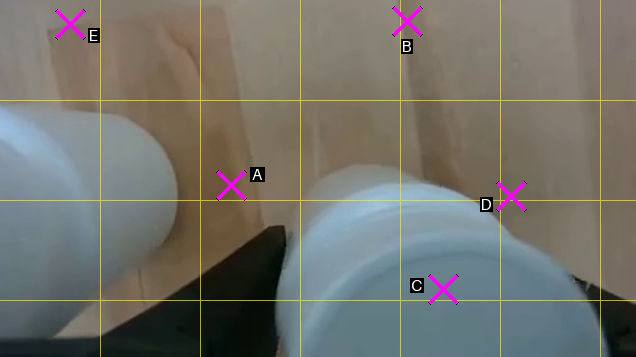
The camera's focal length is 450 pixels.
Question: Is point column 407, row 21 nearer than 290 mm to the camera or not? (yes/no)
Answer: Yes

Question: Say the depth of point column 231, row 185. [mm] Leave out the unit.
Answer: 119

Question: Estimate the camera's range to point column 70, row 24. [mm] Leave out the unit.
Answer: 113

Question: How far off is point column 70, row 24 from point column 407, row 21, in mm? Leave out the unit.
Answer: 86

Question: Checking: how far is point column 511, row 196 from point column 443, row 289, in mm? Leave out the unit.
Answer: 79

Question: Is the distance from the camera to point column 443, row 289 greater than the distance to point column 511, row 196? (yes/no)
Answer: No

